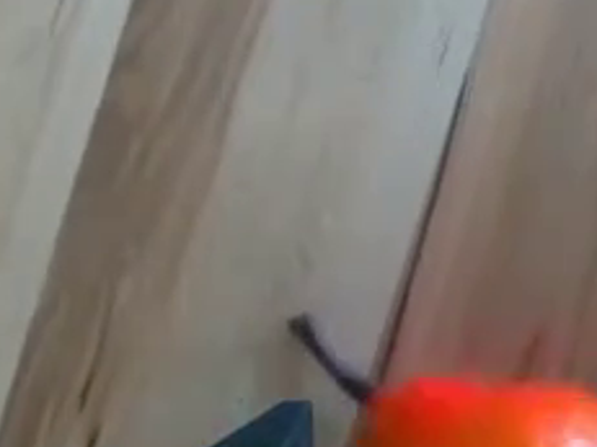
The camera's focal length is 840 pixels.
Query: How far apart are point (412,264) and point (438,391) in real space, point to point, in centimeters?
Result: roughly 1.8 centimeters
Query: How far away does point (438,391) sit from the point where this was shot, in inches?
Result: roughly 4.1 inches
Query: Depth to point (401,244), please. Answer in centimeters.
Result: roughly 11.3 centimeters
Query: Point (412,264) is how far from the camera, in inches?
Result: roughly 4.4 inches
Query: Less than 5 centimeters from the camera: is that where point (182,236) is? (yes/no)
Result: no
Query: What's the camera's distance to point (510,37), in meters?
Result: roughly 0.112 meters
